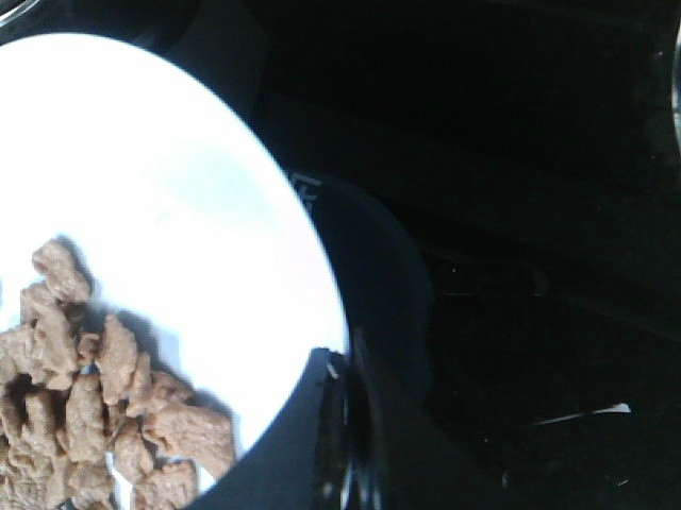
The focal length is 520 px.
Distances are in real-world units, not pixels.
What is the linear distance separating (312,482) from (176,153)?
105 mm

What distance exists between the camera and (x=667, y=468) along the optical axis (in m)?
0.171

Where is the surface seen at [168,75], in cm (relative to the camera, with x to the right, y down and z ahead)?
(-4.1, -4.1, 12.9)

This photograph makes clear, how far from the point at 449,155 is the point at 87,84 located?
122 mm

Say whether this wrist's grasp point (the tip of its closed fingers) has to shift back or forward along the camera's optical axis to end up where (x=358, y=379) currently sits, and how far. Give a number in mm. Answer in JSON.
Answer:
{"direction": "back", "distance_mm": 20}

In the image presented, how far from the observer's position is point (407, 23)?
20.4 centimetres

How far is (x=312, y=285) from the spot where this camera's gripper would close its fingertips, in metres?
0.026

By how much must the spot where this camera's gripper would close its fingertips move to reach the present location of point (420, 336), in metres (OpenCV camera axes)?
(0.028, 0.003, 0.077)

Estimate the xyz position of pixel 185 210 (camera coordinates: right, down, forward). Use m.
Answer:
(-0.045, -0.009, 0.156)

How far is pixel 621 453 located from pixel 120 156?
7.35 inches

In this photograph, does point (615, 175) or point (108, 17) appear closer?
point (615, 175)

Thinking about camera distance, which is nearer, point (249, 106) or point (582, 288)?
point (582, 288)

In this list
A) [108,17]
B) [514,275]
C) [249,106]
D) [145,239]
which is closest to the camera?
[145,239]

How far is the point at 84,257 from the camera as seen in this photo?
0.181 meters

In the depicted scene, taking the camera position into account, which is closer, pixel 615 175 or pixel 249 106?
pixel 615 175

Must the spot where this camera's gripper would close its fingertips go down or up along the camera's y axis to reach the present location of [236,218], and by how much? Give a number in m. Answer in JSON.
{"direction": "up", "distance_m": 0.039}

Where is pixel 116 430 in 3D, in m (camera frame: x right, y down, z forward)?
(-0.072, 0.062, 0.173)

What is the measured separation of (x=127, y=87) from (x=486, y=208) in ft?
0.412

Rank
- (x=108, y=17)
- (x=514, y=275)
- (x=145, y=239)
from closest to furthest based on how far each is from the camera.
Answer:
(x=145, y=239)
(x=514, y=275)
(x=108, y=17)

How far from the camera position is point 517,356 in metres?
0.187

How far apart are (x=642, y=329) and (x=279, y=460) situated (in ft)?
0.498

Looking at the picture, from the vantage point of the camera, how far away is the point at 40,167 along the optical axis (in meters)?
0.174

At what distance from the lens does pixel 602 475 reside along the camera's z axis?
0.579 ft

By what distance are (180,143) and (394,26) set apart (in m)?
0.108

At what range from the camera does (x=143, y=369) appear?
6.80 inches

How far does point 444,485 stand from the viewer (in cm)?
6.5

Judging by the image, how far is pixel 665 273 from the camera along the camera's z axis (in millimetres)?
176
